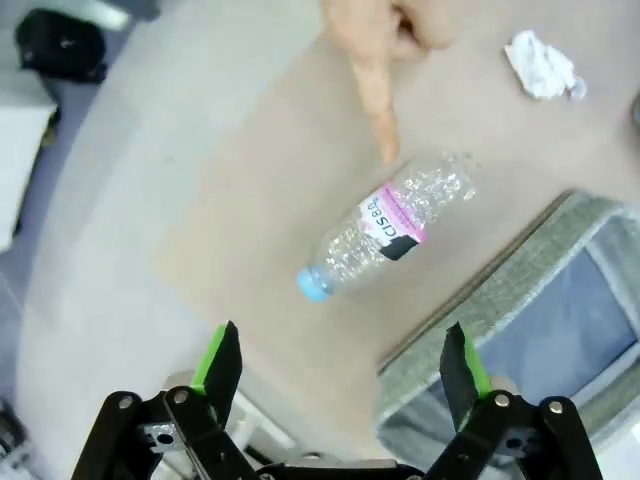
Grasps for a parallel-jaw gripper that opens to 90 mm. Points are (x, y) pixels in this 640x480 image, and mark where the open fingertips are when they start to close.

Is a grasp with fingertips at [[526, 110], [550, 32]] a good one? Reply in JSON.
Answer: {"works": true}

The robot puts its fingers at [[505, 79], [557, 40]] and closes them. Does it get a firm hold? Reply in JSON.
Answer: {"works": true}

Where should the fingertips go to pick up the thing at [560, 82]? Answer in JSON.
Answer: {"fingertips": [[518, 88], [554, 45]]}

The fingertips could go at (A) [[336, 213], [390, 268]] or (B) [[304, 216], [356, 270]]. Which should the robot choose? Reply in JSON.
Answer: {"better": "A", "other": "finger_hits_object"}

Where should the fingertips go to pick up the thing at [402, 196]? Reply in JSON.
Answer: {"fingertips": [[351, 194], [409, 260]]}

